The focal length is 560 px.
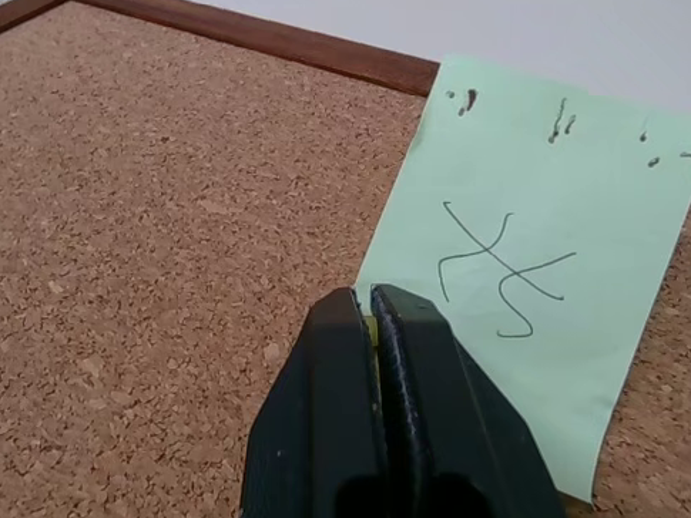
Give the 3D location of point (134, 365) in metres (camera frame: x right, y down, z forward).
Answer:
(-0.041, 0.021, 0.105)

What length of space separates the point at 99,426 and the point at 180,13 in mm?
168

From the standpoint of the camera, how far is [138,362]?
106 mm

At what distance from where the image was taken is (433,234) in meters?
0.105

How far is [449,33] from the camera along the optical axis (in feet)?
0.706

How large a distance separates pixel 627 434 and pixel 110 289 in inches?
4.07

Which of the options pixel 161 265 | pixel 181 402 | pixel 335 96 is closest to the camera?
pixel 181 402

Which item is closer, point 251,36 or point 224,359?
point 224,359

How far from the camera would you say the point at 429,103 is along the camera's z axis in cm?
11.0

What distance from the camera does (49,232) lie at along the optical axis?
0.428ft

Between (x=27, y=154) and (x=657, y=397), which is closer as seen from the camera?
(x=657, y=397)

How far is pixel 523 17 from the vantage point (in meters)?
0.223

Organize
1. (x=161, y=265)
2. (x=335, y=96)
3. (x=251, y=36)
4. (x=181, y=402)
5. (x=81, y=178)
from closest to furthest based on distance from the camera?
(x=181, y=402) < (x=161, y=265) < (x=81, y=178) < (x=335, y=96) < (x=251, y=36)

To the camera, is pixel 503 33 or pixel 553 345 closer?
pixel 553 345

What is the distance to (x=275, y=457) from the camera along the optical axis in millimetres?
64

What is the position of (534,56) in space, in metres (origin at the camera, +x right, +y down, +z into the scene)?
(0.068, -0.073, 0.203)

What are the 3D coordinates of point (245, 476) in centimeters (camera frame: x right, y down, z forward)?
(-1.1, 2.5, 6.3)

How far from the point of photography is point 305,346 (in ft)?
0.263

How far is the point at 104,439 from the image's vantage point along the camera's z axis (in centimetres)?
9.5

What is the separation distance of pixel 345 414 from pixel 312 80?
0.440ft

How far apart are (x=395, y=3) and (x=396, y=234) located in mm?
163

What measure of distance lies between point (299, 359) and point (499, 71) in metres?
0.069
